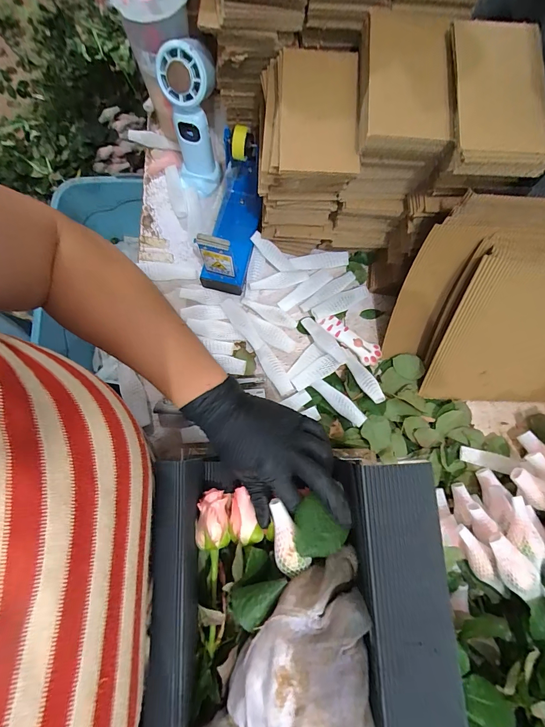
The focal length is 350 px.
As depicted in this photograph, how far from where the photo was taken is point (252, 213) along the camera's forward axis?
528mm

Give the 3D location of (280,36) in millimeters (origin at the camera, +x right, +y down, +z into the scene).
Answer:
(9, -357, 377)

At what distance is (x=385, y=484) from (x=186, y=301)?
0.369 meters

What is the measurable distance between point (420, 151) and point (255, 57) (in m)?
0.231

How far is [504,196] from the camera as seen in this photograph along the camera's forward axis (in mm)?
342

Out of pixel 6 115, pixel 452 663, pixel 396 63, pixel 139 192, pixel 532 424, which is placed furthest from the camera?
pixel 6 115

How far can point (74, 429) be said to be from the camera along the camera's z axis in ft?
0.599

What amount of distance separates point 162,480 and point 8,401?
0.556 ft

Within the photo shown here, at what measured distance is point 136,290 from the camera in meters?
0.306

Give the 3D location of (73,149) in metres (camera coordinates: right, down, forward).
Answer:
(-0.781, -0.840, 1.360)

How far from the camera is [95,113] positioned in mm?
1449

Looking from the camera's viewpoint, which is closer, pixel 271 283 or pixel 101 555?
pixel 101 555

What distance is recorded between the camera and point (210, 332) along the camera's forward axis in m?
0.498

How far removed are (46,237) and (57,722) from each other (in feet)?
0.933

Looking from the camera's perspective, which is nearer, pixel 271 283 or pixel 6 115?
pixel 271 283

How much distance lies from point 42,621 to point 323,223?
483 mm

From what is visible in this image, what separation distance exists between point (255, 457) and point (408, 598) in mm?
159

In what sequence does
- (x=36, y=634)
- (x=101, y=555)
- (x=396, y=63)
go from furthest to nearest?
(x=396, y=63), (x=101, y=555), (x=36, y=634)

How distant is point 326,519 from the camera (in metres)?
0.296

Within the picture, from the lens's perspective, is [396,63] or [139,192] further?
[139,192]

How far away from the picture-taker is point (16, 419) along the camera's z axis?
0.160m

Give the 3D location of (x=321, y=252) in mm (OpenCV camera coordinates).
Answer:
(78, -175, 546)

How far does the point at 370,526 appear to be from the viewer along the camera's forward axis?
0.280 meters
